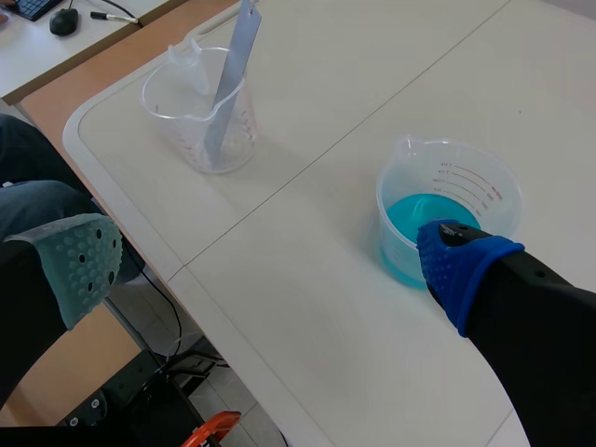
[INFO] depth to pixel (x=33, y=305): 0.082 m
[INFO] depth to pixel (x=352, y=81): 0.419 m
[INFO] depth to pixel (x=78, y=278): 0.094 m
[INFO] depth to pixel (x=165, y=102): 0.331 m
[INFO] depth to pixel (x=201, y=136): 0.304 m
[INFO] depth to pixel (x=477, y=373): 0.264 m
